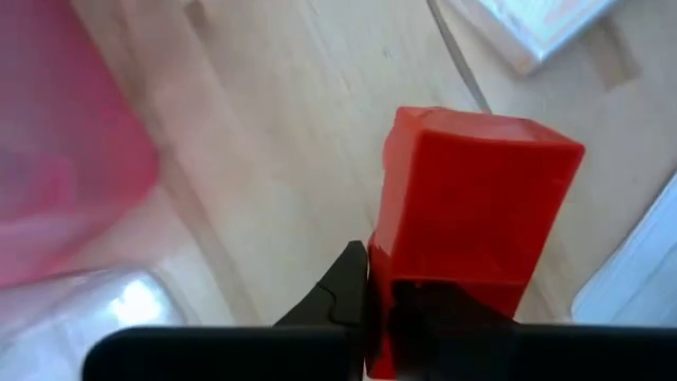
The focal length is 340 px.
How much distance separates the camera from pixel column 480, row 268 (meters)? That's 0.077 m.
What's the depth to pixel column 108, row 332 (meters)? Roughly 0.166 m.
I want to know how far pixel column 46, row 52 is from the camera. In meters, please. Roughly 0.121 m.
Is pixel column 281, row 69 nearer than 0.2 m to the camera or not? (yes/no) yes
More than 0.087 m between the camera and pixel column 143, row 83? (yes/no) yes
